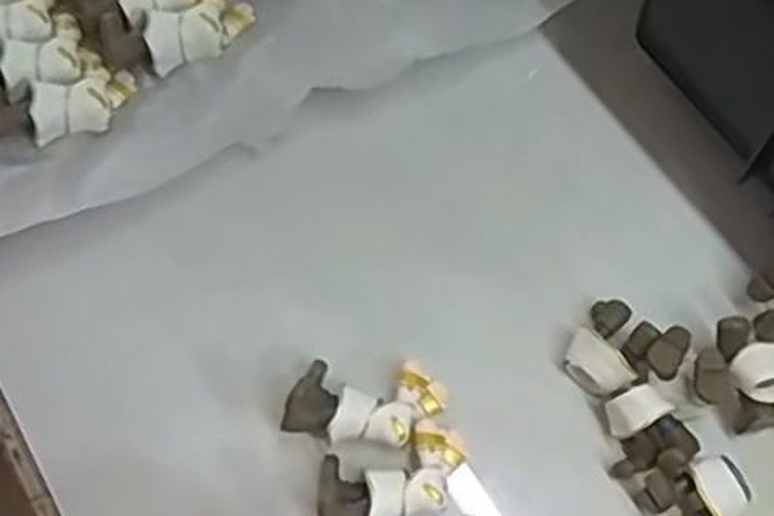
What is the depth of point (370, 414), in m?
0.297
